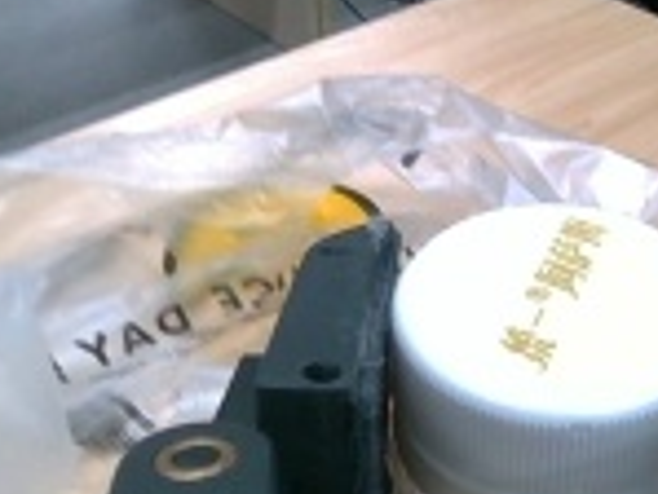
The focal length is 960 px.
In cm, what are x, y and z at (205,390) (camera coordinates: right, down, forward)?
(-4.7, 5.6, 38.4)

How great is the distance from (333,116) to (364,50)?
0.776ft

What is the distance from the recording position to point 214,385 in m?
0.385

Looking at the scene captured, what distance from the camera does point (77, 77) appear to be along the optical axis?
6.221ft

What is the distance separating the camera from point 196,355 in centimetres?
39.3

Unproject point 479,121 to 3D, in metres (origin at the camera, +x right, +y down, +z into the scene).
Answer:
(0.061, -0.051, 0.381)

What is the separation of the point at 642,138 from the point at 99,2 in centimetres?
183.3

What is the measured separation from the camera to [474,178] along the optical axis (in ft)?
1.289

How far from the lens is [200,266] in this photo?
40.1 cm

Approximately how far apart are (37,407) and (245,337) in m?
0.110

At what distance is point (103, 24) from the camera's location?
6.764ft

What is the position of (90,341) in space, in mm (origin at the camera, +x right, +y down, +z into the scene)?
(-88, 36, 372)

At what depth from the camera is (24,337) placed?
0.313 m

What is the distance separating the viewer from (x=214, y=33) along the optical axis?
6.589 ft

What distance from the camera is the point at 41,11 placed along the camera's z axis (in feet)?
6.982
